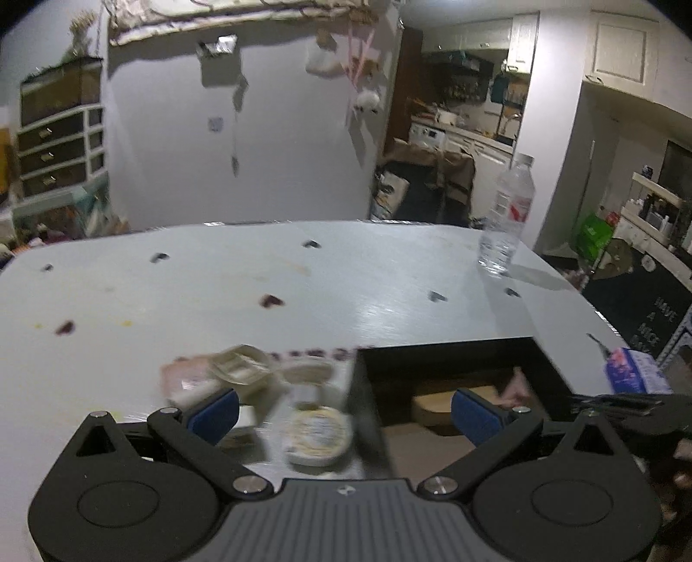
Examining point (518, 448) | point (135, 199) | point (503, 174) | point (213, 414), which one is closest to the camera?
point (518, 448)

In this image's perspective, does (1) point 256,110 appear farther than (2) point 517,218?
Yes

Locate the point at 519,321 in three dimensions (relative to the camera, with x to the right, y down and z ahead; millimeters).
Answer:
(258, 9, 431)

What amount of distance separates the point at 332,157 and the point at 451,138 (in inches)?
65.73

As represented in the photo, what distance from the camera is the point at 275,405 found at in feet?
0.919

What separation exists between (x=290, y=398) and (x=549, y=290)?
1.689 ft

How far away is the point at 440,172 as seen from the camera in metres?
1.214

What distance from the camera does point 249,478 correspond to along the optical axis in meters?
0.063

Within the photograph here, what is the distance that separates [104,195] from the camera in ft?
3.084

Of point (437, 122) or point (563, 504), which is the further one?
point (437, 122)

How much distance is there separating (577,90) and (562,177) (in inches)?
21.30

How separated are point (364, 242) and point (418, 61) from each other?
3267 mm

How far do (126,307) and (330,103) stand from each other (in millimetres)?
1074

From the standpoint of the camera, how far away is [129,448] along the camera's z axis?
65 millimetres

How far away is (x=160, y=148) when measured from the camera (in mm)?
968

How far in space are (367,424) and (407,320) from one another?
206mm

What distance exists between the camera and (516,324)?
425 mm

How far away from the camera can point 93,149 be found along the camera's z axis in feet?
2.530

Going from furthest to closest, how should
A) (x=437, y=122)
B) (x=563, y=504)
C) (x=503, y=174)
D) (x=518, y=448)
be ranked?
(x=437, y=122) > (x=503, y=174) > (x=518, y=448) > (x=563, y=504)

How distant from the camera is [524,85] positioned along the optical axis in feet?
5.321

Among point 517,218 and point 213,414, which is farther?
point 517,218

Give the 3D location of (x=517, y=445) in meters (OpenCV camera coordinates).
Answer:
(0.046, 0.035, 0.072)

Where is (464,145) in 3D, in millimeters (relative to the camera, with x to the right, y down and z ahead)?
(931, -1332, 2151)
